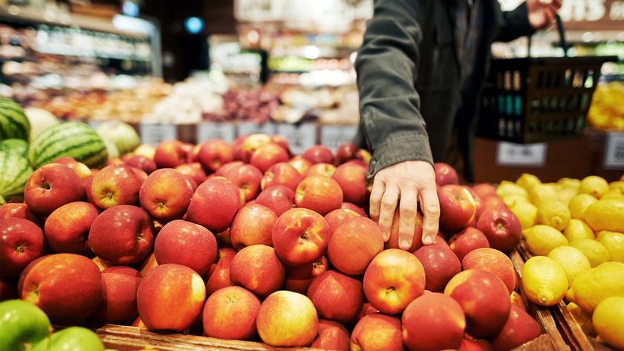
Of the jacket cuff and the black shopping basket, the camera is farther from the black shopping basket.
The black shopping basket is roughly 24.3 centimetres across.
As far as I can tell, the yellow lemon at pixel (x=544, y=281) is 69.2 centimetres from the camera.
